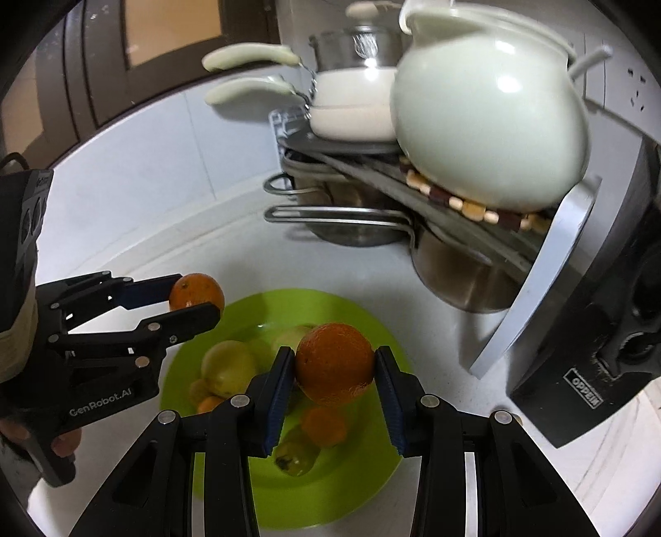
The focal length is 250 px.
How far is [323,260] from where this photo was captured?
0.320m

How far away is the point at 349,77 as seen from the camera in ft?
0.649

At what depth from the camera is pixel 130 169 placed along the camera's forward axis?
270mm

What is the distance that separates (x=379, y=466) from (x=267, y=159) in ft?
1.460

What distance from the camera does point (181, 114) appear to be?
0.266 m

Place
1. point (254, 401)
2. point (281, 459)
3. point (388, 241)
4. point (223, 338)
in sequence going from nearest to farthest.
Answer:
point (254, 401) → point (281, 459) → point (223, 338) → point (388, 241)

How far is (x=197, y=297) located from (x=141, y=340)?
0.056 m

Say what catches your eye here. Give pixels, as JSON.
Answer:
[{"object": "black knife block", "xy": [599, 331]}]

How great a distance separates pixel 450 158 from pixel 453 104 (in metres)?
0.034

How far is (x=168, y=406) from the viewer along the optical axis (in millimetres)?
174

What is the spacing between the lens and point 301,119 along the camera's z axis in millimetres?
335

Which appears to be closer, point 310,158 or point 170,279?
point 170,279

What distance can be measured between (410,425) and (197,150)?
428mm

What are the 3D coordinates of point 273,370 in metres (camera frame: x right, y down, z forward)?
(-0.024, 0.035, 0.096)

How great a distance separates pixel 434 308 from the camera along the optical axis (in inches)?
9.94

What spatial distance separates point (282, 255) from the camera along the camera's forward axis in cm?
33.5

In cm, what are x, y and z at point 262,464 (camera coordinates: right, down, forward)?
(-5.5, 13.9, 15.4)

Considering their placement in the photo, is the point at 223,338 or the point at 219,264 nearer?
the point at 223,338
